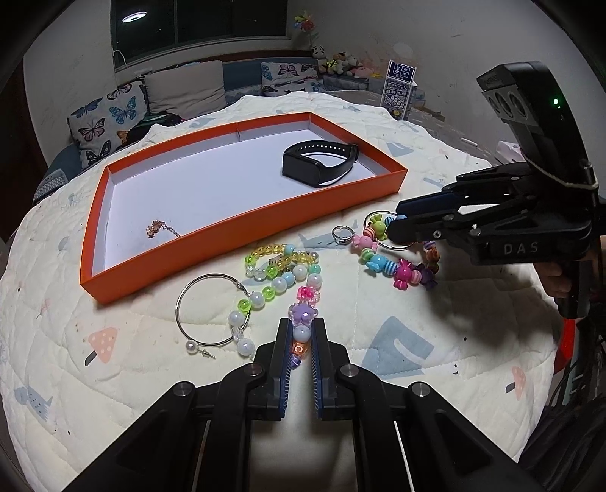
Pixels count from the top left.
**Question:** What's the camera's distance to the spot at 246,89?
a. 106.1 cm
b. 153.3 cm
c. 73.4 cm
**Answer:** b

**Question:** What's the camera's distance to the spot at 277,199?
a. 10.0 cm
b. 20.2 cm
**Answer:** b

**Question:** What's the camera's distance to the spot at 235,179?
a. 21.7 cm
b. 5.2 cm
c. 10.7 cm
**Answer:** a

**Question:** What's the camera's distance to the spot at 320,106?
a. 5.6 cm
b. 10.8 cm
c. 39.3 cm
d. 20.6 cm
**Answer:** c

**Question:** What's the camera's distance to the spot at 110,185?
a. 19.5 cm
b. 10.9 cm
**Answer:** a

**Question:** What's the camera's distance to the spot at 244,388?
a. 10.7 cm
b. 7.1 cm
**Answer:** b

